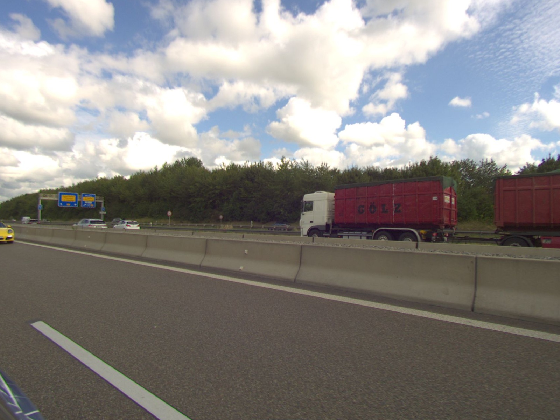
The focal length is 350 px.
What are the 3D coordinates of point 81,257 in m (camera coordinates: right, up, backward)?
(-7.47, -1.74, -13.13)

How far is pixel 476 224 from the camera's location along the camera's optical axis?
1679 centimetres

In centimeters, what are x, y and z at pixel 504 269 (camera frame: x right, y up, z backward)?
(333, -85, -517)

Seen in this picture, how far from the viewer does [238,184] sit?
7780 centimetres

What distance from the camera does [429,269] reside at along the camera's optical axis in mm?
5865

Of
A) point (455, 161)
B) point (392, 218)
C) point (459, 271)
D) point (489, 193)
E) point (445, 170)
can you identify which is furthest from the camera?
point (455, 161)

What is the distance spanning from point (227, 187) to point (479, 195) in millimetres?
61777

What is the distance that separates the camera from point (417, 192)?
18697mm

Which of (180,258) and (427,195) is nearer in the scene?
(180,258)

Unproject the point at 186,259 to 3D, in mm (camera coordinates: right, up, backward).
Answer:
(-2798, -1436, -10495)

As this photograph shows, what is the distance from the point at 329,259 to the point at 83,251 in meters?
12.8

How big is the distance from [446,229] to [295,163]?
161 feet

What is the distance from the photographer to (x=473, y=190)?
16.9 meters

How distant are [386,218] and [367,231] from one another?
1.47 meters

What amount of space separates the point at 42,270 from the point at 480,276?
10.8 metres

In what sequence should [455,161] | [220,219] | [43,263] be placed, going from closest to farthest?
[43,263] < [455,161] < [220,219]

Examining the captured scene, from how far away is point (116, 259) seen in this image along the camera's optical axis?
41.0 feet

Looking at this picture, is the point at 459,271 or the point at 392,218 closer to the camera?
the point at 459,271

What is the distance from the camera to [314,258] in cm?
746

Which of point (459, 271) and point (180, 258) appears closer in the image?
point (459, 271)

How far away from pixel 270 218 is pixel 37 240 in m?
46.5

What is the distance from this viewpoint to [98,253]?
1452cm

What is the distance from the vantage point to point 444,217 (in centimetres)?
1775
